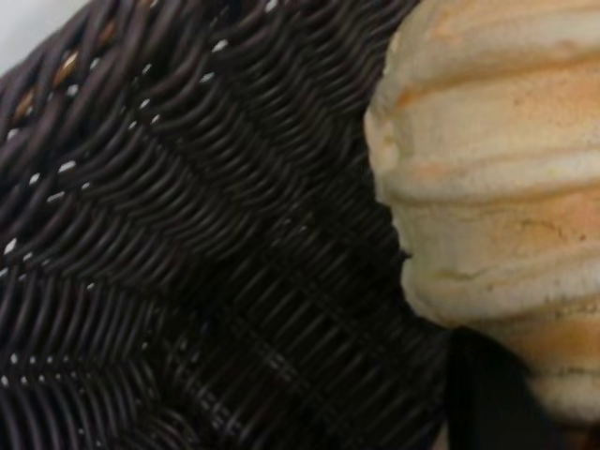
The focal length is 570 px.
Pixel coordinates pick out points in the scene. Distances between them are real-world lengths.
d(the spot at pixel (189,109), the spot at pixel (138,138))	0.9 inches
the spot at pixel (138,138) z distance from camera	8.3 inches
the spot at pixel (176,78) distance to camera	8.4 inches
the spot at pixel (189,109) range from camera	8.4 inches
